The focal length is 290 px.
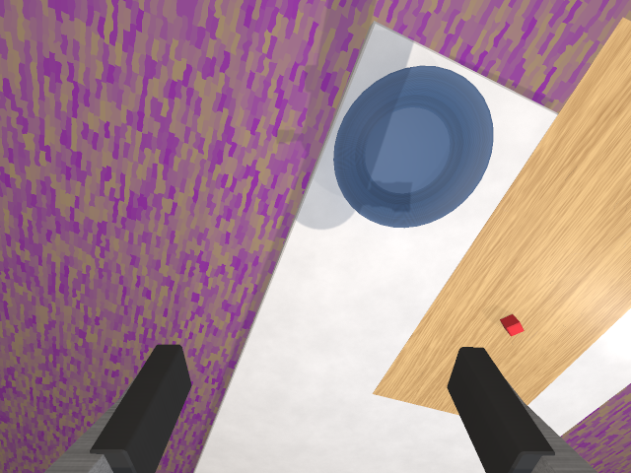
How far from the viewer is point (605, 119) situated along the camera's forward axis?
0.30 metres

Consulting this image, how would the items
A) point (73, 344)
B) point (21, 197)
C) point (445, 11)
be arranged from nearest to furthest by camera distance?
1. point (445, 11)
2. point (21, 197)
3. point (73, 344)

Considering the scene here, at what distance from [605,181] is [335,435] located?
568 mm

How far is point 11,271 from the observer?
1186 millimetres

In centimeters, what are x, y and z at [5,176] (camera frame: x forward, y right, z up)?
(101.0, -108.9, 20.9)

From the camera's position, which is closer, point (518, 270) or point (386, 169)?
point (386, 169)

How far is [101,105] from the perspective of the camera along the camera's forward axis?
0.91m

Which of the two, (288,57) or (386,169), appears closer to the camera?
(386,169)

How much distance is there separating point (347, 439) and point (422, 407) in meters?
0.16

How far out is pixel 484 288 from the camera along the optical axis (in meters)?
0.39

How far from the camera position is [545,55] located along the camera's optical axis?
0.83 meters

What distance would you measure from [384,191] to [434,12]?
77.5cm

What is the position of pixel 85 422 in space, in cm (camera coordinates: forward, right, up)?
(163.3, -130.7, -105.5)

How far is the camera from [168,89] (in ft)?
2.90

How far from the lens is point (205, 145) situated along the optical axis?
956mm

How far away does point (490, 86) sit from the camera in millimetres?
285

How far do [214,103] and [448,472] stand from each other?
1123 mm
